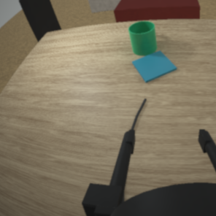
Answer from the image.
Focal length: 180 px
What's the depth of the tile at 153,66 in this frame? In inches, please. Tell me briefly.
Answer:
The depth is 19.2in.
What's the depth of the mug at 144,40 in this frame? In inches, please. Tell me briefly.
Answer:
The depth is 19.3in.
What's the depth of the spot at pixel 75,196 in this frame? In inches, please. Tell me briefly.
Answer:
The depth is 13.6in.
What's the depth of the spot at pixel 152,10 in this frame? In inches, please. Tell me briefly.
Answer:
The depth is 55.9in.
What's the depth of the spot at pixel 214,70 in this frame? In inches, please. Tell me briefly.
Answer:
The depth is 16.7in.
What's the depth of the spot at pixel 5,197 in this frame? In inches, please. Tell me briefly.
Answer:
The depth is 15.1in.
which is nearer, the spot at pixel 169,45 or the spot at pixel 148,19
Tell me briefly.
Answer:
Should be the spot at pixel 169,45.
Give the depth of the spot at pixel 51,179 relative to the camera. In inches, please. Tell me briefly.
Answer:
I'd estimate 15.0in.
